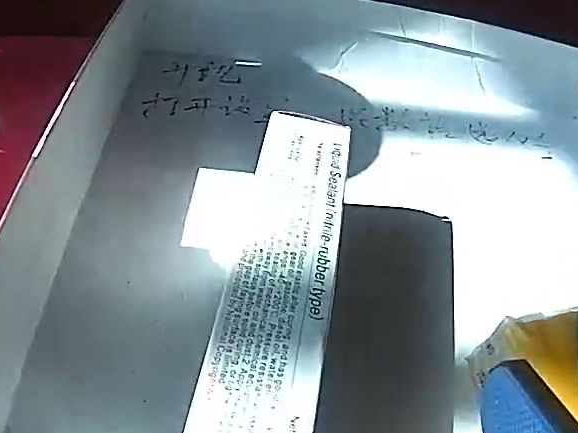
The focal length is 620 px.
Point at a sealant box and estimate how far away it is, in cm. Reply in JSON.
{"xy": [261, 405], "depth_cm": 13.5}
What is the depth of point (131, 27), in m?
0.277
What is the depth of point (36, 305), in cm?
19.2
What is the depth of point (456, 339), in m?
0.197
